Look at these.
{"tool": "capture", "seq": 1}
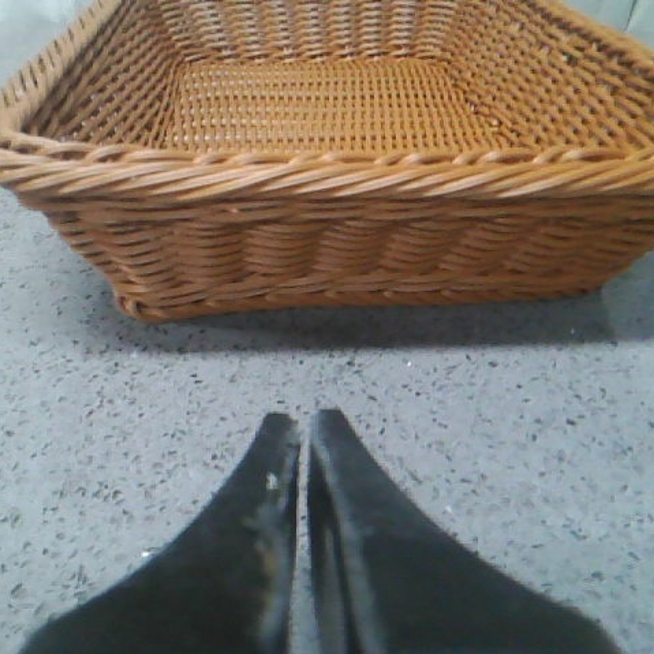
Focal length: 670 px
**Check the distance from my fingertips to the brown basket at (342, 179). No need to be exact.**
Approx. 9 cm

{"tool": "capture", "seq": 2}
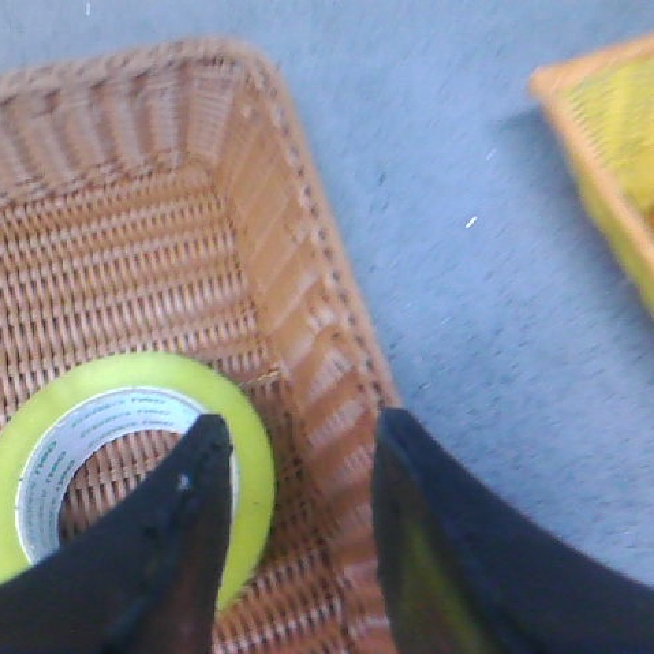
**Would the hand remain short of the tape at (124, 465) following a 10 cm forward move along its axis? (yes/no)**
Yes

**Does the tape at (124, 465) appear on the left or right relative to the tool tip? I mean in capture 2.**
Left

